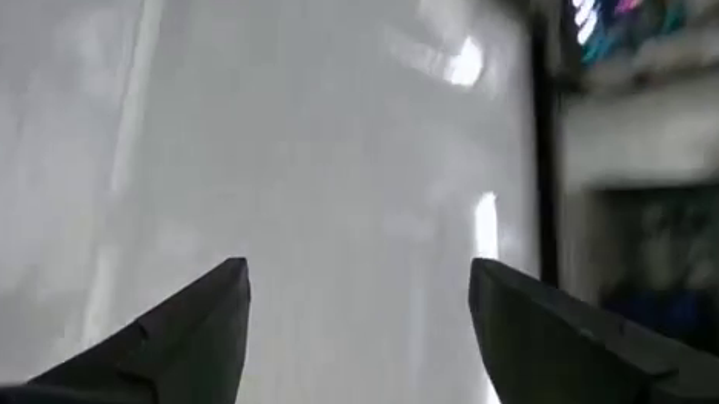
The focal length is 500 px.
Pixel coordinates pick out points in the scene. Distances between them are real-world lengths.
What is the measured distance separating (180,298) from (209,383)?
0.01 metres

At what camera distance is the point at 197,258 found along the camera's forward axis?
0.735 feet

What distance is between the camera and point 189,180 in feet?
0.75

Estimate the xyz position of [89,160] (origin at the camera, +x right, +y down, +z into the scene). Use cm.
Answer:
(-11.1, -1.7, 19.5)

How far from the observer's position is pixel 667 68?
3.29m

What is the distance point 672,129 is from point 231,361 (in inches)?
151.66

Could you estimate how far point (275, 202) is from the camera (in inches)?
10.35

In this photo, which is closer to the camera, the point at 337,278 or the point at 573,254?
the point at 337,278

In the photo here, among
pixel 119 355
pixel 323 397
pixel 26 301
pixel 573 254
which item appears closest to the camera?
pixel 119 355

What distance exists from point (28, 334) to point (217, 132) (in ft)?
0.40

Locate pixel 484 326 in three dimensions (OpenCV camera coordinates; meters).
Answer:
(0.024, 0.024, 0.100)

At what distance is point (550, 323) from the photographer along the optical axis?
0.262 ft

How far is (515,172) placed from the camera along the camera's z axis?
467 mm

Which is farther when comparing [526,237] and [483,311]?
[526,237]

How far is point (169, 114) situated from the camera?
0.23 meters

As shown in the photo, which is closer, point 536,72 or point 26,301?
point 26,301

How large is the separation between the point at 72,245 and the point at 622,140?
11.864 ft

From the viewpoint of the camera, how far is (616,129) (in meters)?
3.29

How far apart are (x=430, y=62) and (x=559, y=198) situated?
0.603 ft

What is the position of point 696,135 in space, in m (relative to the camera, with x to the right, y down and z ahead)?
(2.073, -0.410, 3.281)

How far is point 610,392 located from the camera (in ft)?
0.22

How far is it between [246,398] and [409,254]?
14.8 cm

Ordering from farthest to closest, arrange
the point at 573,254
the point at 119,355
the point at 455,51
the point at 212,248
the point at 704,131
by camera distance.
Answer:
the point at 704,131 → the point at 573,254 → the point at 455,51 → the point at 212,248 → the point at 119,355
